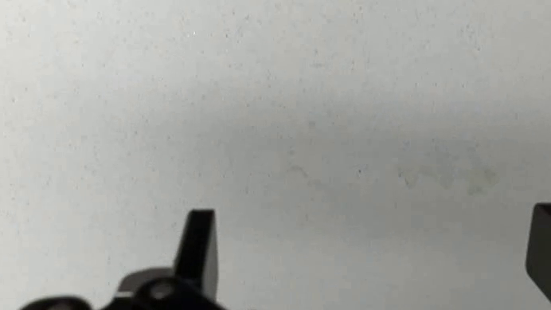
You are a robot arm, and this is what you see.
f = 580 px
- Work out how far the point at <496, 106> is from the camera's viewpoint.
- 72.4 centimetres
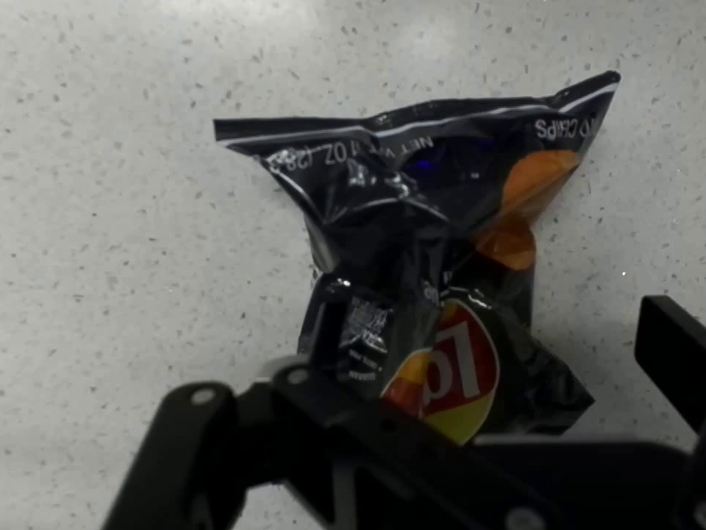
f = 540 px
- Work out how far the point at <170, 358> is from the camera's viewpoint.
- 22.7 centimetres
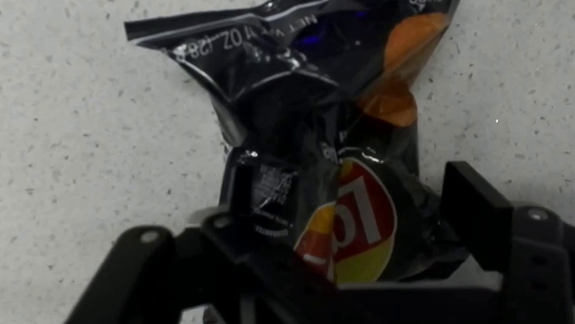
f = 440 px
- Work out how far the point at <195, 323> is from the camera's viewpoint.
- 22.6 centimetres
